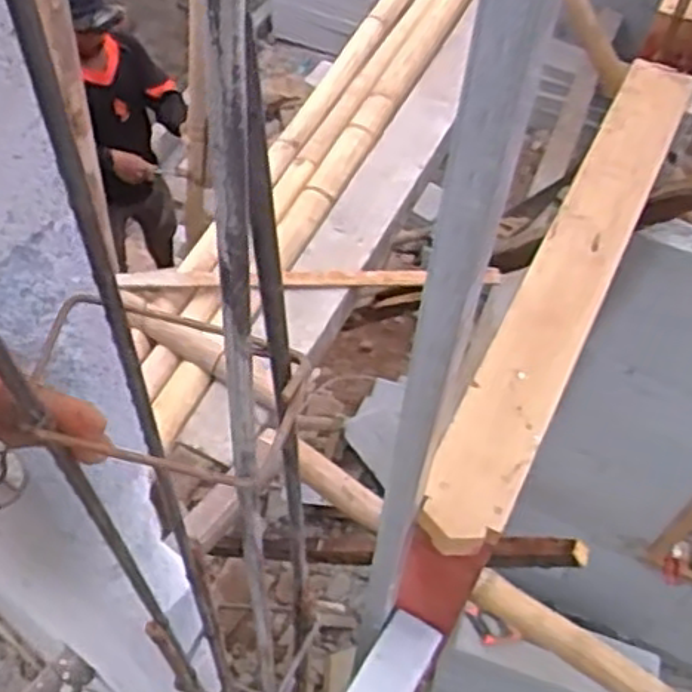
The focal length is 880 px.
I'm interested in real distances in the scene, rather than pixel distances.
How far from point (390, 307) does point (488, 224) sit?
1418 millimetres

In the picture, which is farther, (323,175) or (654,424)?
(654,424)

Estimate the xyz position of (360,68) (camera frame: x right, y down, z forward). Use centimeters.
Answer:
(3.0, -57.2, 184.1)

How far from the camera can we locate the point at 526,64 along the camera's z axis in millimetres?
481

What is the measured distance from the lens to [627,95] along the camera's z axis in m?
1.353

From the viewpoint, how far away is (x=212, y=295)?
1.515 metres

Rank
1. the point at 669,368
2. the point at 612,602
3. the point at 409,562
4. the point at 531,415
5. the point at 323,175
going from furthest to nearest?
the point at 612,602 → the point at 669,368 → the point at 323,175 → the point at 409,562 → the point at 531,415

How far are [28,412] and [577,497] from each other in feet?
7.018

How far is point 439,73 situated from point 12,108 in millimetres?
1583

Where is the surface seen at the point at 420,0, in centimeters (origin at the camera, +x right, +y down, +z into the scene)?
(16.1, -75.4, 195.7)

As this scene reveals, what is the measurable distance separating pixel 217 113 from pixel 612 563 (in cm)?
255.7

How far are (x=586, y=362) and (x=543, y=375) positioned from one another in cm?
95.5

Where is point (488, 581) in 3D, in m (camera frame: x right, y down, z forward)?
(0.208, 0.344, 1.276)

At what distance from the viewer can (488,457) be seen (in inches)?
39.54

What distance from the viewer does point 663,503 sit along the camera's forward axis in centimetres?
214.6

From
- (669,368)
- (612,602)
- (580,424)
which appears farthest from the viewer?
(612,602)

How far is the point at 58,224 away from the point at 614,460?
1993mm

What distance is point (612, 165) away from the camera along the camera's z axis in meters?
1.265

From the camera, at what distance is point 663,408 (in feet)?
6.428

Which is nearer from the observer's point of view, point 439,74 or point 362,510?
point 362,510

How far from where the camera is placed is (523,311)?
1.124 m

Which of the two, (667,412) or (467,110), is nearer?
(467,110)

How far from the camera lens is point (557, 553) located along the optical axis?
1.080 m
